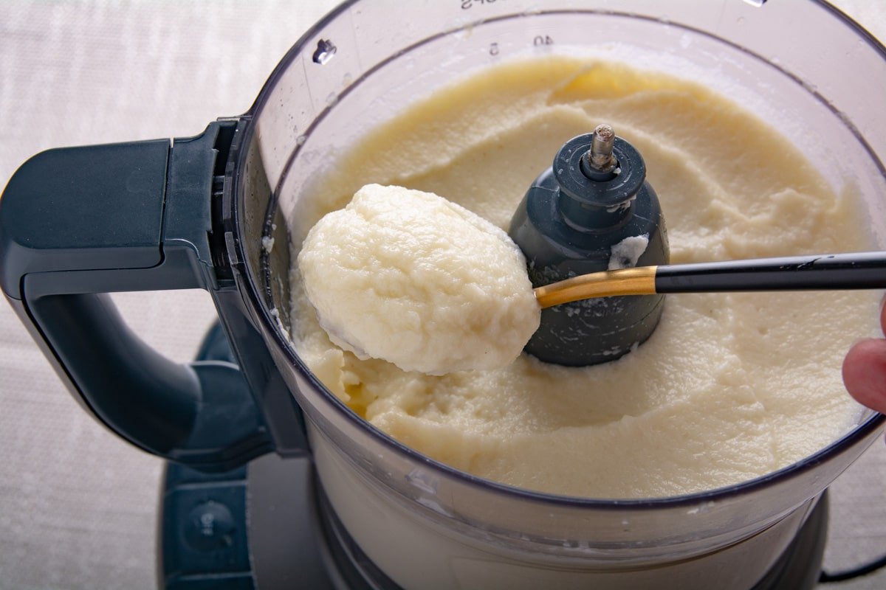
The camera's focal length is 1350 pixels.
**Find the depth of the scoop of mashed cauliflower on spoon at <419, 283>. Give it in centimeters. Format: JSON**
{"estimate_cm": 33.4}

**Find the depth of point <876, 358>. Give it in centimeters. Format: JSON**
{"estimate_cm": 31.5}

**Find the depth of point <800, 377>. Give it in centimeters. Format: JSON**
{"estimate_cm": 36.1}

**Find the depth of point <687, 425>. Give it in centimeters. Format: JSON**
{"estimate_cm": 34.9}

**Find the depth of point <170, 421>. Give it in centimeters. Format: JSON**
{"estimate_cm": 39.9}

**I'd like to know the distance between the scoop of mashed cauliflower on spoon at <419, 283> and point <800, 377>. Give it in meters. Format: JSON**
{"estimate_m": 0.108}

